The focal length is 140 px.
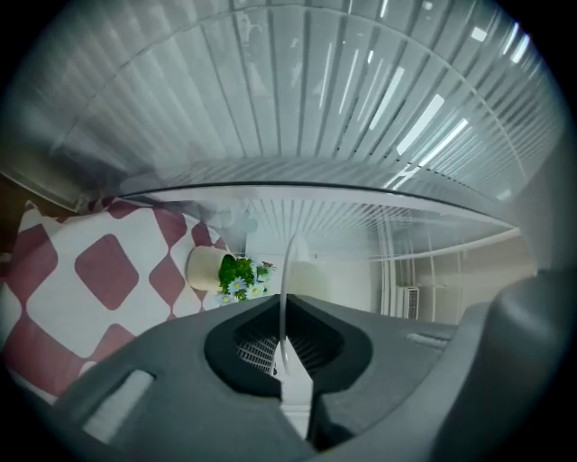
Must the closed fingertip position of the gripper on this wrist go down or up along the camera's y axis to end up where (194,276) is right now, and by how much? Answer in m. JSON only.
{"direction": "down", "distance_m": 0.042}

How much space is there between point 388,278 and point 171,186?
2883 mm

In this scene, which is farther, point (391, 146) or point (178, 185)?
point (178, 185)

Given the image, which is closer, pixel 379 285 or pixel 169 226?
pixel 169 226

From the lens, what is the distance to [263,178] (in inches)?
6.50

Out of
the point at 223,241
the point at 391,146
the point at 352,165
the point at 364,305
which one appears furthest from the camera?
the point at 364,305

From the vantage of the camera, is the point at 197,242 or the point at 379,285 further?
the point at 379,285

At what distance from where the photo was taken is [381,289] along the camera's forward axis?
2.347m

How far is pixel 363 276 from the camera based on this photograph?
7.768 ft

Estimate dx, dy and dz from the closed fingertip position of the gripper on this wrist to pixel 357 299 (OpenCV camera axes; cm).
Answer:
(135.0, 126.2, 218.7)

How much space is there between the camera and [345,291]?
7.562 feet

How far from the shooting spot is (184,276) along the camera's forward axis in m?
0.239

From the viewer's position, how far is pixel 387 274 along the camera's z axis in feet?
6.797

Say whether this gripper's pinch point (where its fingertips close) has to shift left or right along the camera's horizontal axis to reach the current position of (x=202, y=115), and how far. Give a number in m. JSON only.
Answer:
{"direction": "left", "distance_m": 0.090}

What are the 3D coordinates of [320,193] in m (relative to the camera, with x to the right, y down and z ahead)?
(0.045, -0.051, 0.178)

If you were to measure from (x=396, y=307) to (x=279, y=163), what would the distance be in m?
2.896

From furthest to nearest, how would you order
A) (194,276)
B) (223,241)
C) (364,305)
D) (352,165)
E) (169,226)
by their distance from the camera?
(364,305) > (223,241) > (194,276) > (169,226) > (352,165)

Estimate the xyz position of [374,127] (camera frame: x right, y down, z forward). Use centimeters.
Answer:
(8.8, -10.5, 10.4)

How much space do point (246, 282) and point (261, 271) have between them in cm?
6.4

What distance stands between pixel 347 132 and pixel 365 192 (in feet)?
0.279

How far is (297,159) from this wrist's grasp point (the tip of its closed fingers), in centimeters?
15.6

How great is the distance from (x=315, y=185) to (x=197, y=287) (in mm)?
308

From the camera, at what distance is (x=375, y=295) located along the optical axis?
7.624 feet

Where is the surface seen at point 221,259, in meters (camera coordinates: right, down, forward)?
(-0.139, 0.060, 0.267)

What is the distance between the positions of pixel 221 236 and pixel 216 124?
0.369 meters

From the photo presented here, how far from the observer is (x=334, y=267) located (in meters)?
2.356

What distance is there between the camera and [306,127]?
116 mm
